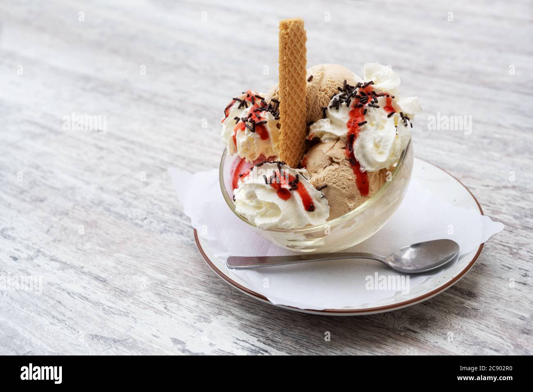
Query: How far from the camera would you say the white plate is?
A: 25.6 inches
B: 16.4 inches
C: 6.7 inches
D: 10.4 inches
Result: B
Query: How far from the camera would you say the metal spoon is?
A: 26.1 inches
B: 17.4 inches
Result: B
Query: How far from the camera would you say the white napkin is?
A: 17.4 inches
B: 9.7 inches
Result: A
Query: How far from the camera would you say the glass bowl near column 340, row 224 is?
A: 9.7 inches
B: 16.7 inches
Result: B
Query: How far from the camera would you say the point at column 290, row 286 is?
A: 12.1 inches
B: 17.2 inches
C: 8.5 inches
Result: B
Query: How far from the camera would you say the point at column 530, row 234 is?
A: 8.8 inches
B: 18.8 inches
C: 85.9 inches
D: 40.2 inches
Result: B
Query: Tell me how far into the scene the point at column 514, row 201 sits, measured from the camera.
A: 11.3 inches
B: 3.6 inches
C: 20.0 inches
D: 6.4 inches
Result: C
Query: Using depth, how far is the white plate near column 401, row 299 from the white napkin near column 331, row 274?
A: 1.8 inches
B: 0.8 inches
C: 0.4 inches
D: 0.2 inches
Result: A
